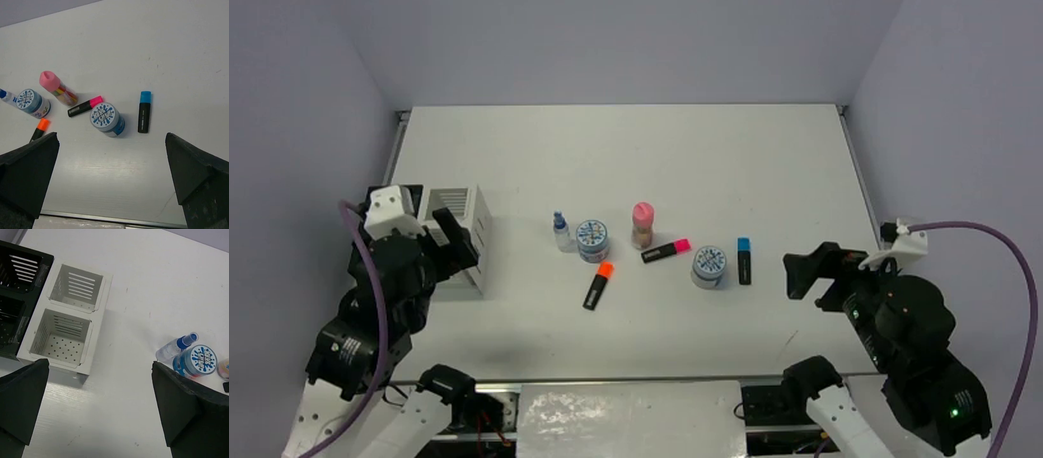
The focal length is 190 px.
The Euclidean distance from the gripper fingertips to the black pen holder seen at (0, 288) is 24.0 cm.
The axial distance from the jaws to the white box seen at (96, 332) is 12.3 cm.
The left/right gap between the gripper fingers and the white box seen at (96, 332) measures 1.1 cm left.
